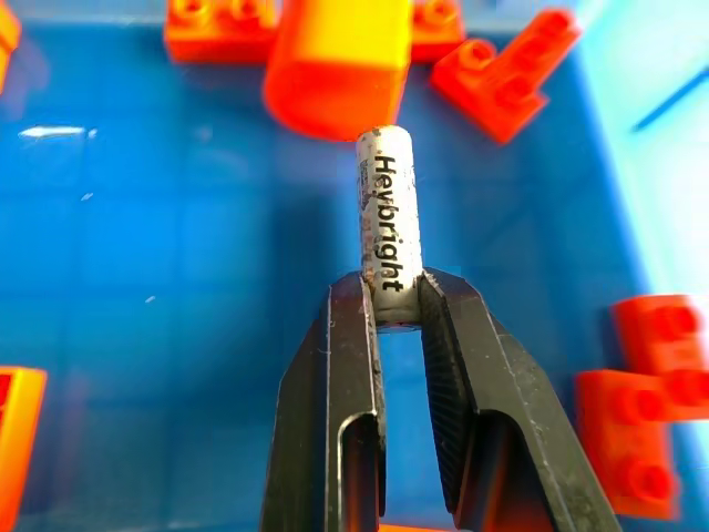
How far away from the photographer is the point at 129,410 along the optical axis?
0.098 metres

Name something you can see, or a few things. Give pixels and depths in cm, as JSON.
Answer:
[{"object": "battery", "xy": [388, 222], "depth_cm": 9.5}]

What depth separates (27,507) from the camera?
0.299 ft

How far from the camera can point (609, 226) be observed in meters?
0.120

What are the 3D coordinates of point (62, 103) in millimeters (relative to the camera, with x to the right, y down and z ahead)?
(-81, -46, 121)

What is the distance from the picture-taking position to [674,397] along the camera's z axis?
0.093 metres

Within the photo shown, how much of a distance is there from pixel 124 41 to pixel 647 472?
0.171 meters

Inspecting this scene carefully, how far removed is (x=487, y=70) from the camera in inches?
4.91

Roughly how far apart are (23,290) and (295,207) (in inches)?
2.74

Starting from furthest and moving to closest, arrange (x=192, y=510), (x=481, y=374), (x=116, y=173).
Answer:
(x=116, y=173)
(x=192, y=510)
(x=481, y=374)

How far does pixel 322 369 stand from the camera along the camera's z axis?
0.211ft

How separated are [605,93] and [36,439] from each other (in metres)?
0.177

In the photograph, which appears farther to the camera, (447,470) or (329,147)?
(329,147)

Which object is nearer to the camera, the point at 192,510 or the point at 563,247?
the point at 192,510

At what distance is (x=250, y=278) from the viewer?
0.109 meters

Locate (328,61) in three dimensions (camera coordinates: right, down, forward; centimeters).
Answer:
(-0.5, -4.5, 9.5)

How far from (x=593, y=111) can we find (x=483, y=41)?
4.0 centimetres

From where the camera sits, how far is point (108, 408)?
9.8cm
